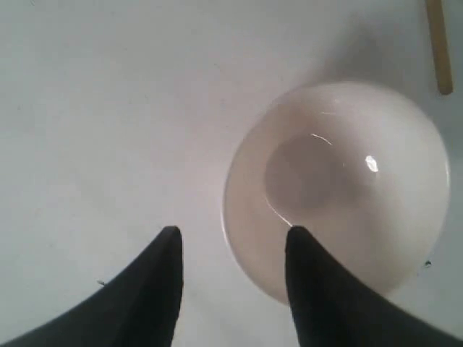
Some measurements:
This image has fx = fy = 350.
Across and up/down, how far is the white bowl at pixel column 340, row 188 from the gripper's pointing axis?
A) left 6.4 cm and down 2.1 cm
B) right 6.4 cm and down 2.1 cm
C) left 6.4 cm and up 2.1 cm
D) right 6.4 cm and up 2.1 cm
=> B) right 6.4 cm and down 2.1 cm
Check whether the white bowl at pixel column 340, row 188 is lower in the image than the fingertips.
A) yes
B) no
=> B) no
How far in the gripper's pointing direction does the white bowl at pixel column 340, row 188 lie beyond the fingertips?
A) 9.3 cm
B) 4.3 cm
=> A) 9.3 cm
